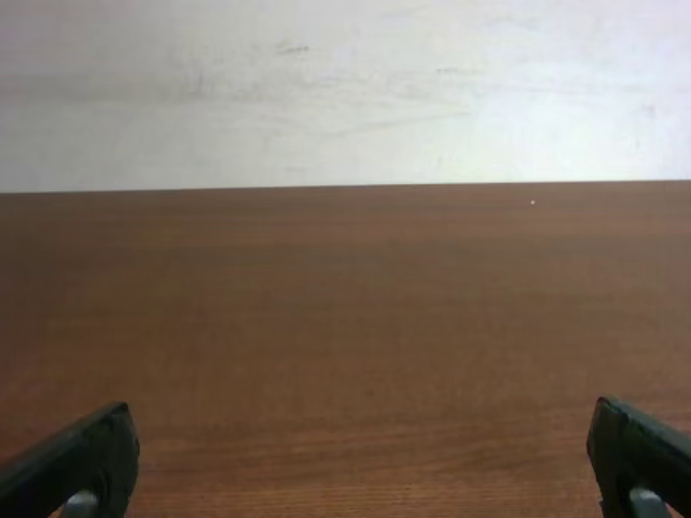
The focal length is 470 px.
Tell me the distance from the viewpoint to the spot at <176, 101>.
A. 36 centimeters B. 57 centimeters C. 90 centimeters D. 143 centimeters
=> B. 57 centimeters
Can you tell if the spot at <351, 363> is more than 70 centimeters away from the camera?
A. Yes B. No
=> B. No
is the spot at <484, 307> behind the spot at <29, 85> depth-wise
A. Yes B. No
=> B. No
